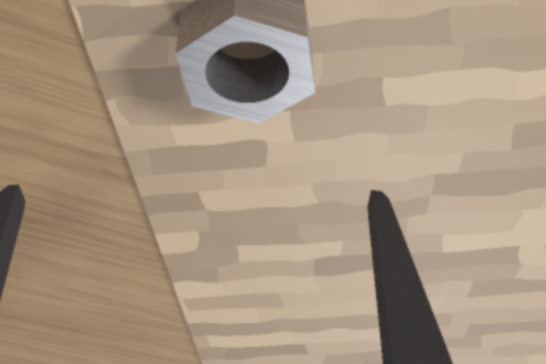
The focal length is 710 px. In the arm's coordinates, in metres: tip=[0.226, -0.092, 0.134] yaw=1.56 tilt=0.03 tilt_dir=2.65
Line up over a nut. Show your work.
Nut: pixel (242, 78)
Spot straight below the gripper: (206, 42)
Offset right in the picture ≈ 0.006 m
Offset up in the picture ≈ -0.017 m
Picture right, in the arm's axes = (cos(yaw), sin(yaw)) = (cos(1.56), sin(1.56)) = (0.011, 1.000)
Picture up, in the arm's axes = (-sin(yaw), cos(yaw)) = (-1.000, 0.011)
Move = offset right × picture right + offset up × picture up = 0.006 × (0.011, 1.000) + (-0.017) × (-1.000, 0.011) = (0.017, 0.006) m
New position = tip + move = (0.226, -0.092) + (0.017, 0.006) = (0.243, -0.086) m
Distance to move = √(0.017² + 0.006²) = 0.018 m
Lined up to begin with (within 0.02 m)? 0.018 < 0.02, so yes
